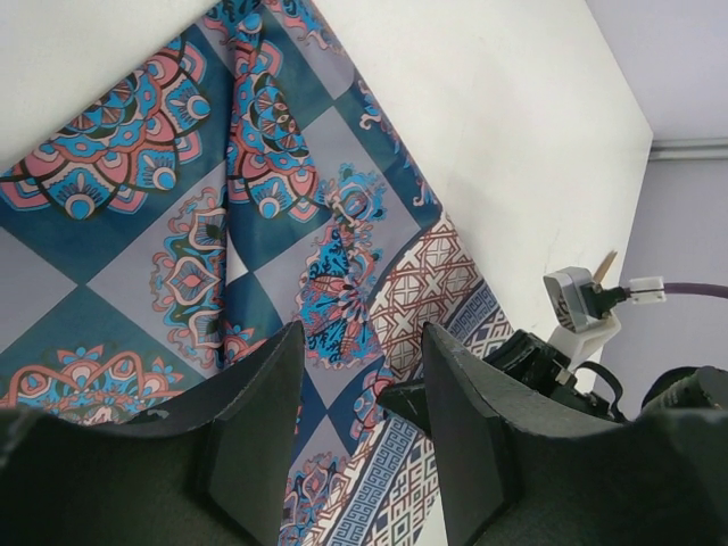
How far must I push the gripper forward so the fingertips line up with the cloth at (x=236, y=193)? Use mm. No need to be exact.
Still 91mm.
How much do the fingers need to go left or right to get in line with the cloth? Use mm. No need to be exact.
63mm left to line up with the cloth.
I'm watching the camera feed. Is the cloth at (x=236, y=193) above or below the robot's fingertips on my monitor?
In the photo, the cloth at (x=236, y=193) is above the robot's fingertips.
